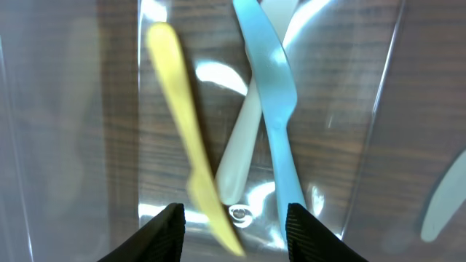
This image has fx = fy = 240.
* **the pale blue knife seen at (272, 73) forward separation from the jaw tips along the tool axis:** 2.1 inches
* **the yellow knife seen at (164, 46) forward separation from the jaw tips along the tool axis:** 3.2 inches
* **the yellow knife seen at (164, 46) offset left or right of the fingertips:** left: 1.6 inches
* **Wrist-cam up/down from the tool axis toward the yellow knife seen at (164, 46):** up
